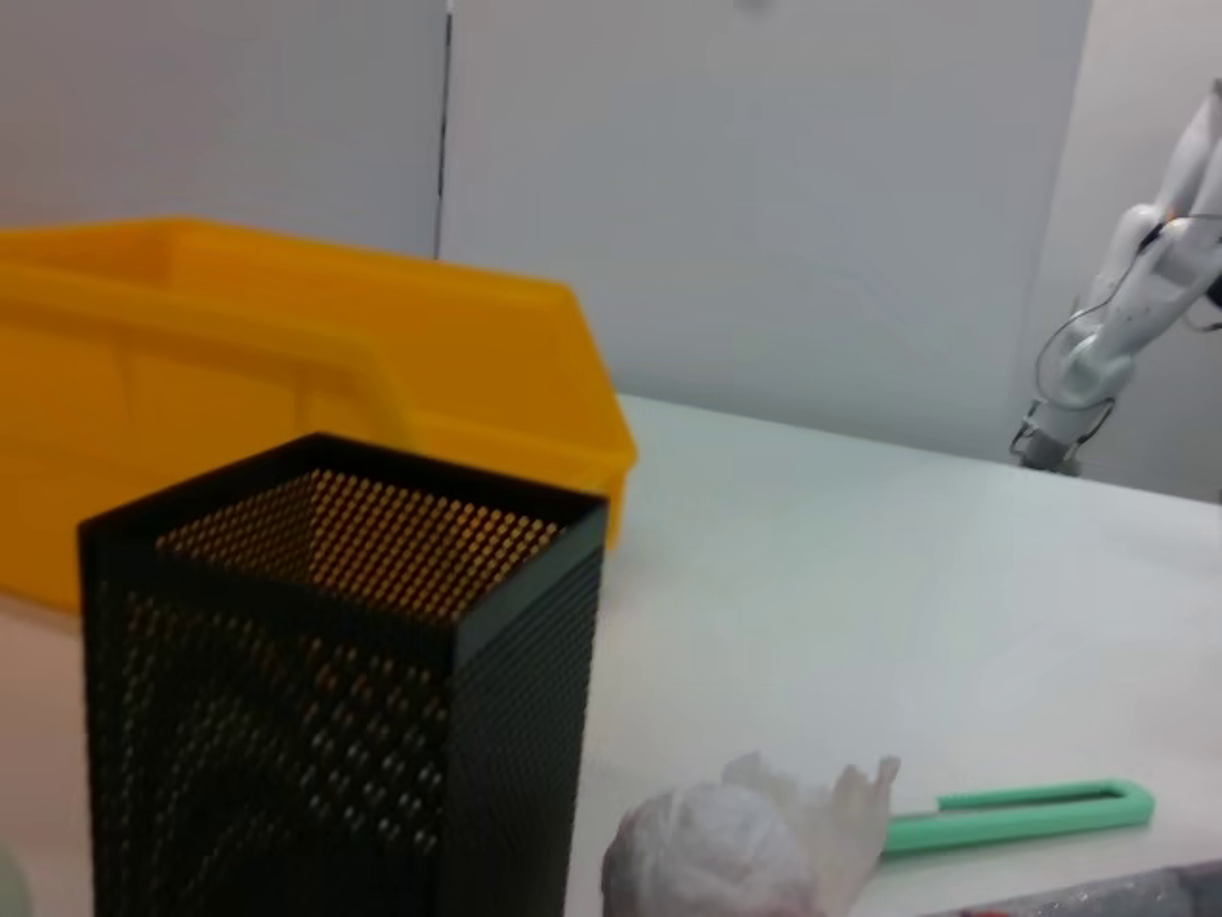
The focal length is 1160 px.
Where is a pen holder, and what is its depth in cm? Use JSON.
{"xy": [342, 709], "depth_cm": 18.6}
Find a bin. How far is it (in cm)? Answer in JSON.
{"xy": [289, 383], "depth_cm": 32.9}
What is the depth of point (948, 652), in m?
0.444
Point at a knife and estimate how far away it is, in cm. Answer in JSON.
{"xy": [1022, 814], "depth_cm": 33.1}
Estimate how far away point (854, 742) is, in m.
0.372
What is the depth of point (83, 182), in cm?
50.5
